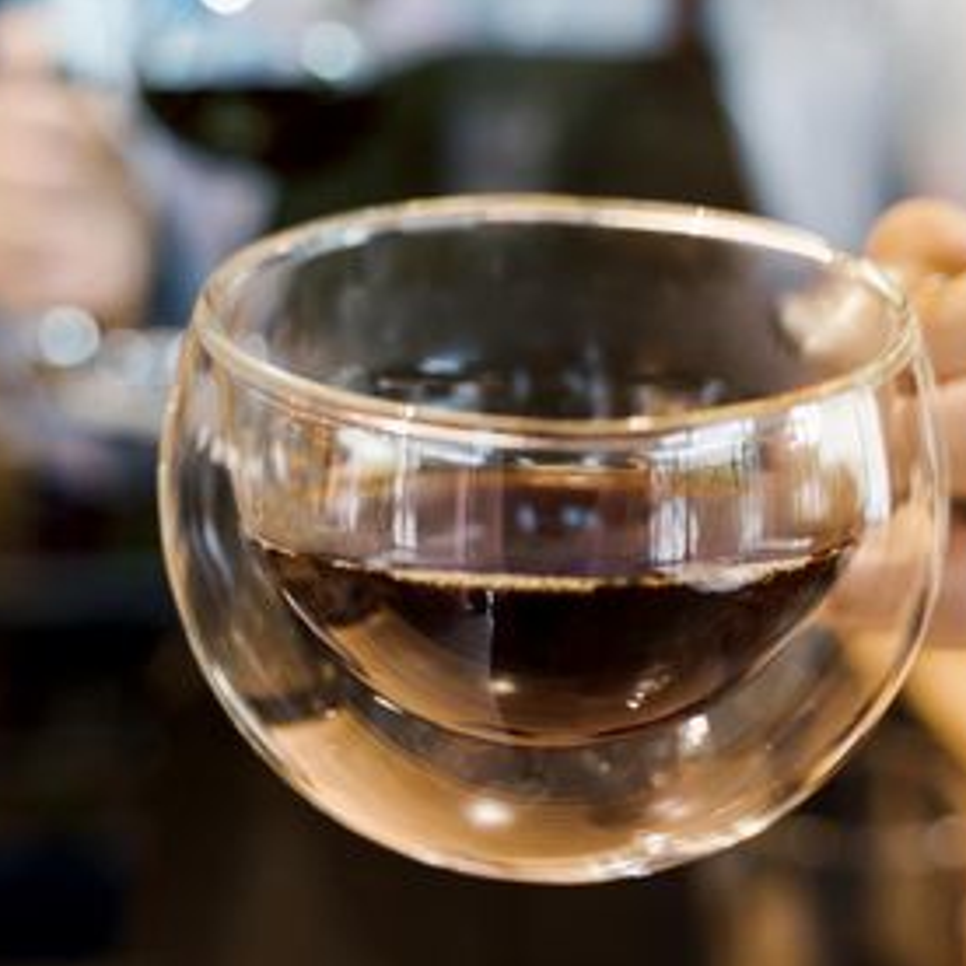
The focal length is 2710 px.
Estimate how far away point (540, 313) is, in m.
0.36
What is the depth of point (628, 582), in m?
0.30
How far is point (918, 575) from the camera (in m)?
0.32
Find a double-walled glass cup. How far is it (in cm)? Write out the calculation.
Position in the image: (554, 519)
Edges: (169, 505), (939, 540)
Apparent size = sqrt((939 - 169)^2 + (540 - 505)^2) = 771 px
Real size ≈ 9.0 cm
Distance from the camera = focal length * real size / apparent size = 2710 * 9.0 / 771 = 31.6 cm
